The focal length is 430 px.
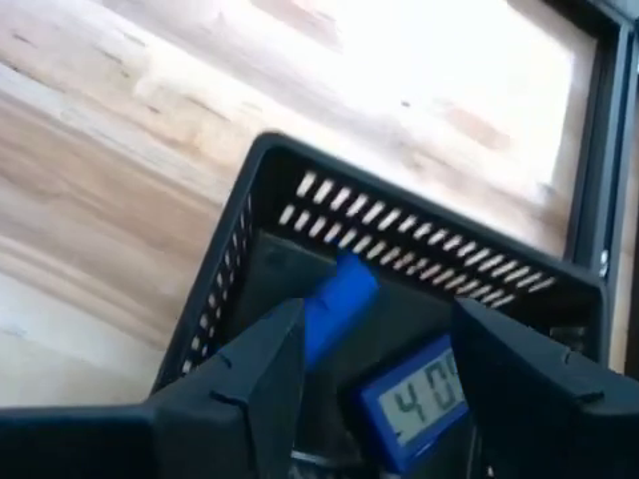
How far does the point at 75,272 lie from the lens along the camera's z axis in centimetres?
16.2

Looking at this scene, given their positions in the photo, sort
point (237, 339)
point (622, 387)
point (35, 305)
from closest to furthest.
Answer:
1. point (622, 387)
2. point (237, 339)
3. point (35, 305)

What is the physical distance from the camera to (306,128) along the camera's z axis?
0.21 metres

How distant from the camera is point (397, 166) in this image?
21.8 cm

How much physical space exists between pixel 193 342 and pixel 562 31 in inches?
12.58

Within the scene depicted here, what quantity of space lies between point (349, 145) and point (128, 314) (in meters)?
0.12

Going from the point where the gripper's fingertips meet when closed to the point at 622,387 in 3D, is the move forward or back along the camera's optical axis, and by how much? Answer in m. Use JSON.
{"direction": "back", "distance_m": 0.049}

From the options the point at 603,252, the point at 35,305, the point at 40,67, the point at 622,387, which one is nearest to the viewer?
the point at 622,387

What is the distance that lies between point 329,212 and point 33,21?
145mm

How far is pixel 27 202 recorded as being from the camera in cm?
16.3

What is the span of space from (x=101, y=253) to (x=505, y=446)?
0.15m

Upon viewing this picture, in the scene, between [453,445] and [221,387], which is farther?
[453,445]

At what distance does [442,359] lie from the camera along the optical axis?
7.14 inches

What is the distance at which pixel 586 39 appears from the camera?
297mm

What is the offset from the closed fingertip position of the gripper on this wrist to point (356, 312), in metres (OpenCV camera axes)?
(-0.003, 0.010, 0.058)

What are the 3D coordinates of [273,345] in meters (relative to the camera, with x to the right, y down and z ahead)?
(-0.008, 0.019, 0.078)

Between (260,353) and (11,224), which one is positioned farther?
(11,224)

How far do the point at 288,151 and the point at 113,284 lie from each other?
84mm

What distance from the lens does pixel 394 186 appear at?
0.15 metres

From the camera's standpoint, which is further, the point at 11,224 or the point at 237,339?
the point at 11,224

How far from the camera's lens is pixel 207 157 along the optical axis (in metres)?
0.19

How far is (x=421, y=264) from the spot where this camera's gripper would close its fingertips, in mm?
81

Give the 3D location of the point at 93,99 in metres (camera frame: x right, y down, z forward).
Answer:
(-0.092, -0.057, 0.181)

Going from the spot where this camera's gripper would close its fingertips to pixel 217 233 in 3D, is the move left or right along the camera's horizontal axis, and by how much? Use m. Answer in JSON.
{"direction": "left", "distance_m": 0.047}

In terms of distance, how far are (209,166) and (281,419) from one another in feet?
0.44

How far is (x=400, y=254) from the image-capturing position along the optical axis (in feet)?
0.59

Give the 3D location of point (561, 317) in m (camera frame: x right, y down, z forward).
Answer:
(0.104, 0.034, 0.178)
